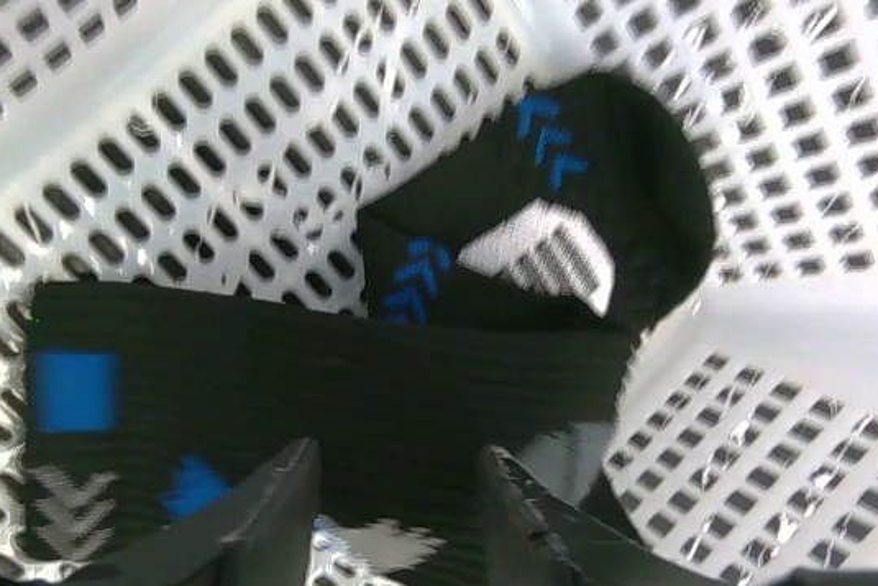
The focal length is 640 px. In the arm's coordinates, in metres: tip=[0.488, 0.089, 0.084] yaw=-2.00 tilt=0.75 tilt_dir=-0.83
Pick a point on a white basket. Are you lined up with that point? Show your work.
White basket: at (110, 125)
Where the gripper would land if it went straight down: (393, 453)
Gap right in the picture ~ -0.062 m
Gap up in the picture ~ 0.080 m
Picture right, in the arm's axes = (cos(yaw), sin(yaw)) = (cos(-2.00), sin(-2.00)) = (-0.416, -0.909)
Picture up, in the arm's axes = (-sin(yaw), cos(yaw)) = (0.909, -0.416)
Move = gap right * picture right + gap up * picture up = -0.062 * (-0.416, -0.909) + 0.080 * (0.909, -0.416) = (0.099, 0.023) m
New position = tip + move = (0.488, 0.089) + (0.099, 0.023) = (0.587, 0.112) m
Distance to move = sqrt(0.099**2 + 0.023**2) = 0.102 m
Lined up (within 0.02 m)? 0.102 >= 0.02, so no
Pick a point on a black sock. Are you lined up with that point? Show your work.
Black sock: at (617, 227)
Where the gripper would land if it went straight down: (393, 453)
Gap right in the picture ~ 0.081 m
Gap up in the picture ~ 0.054 m
Picture right, in the arm's axes = (cos(yaw), sin(yaw)) = (cos(-2.00), sin(-2.00)) = (-0.416, -0.909)
Picture up, in the arm's axes = (-sin(yaw), cos(yaw)) = (0.909, -0.416)
Move = gap right * picture right + gap up * picture up = 0.081 * (-0.416, -0.909) + 0.054 * (0.909, -0.416) = (0.015, -0.096) m
New position = tip + move = (0.488, 0.089) + (0.015, -0.096) = (0.503, -0.007) m
Distance to move = sqrt(0.015**2 + (-0.096)**2) = 0.097 m
Lined up (within 0.02 m)? 0.097 >= 0.02, so no
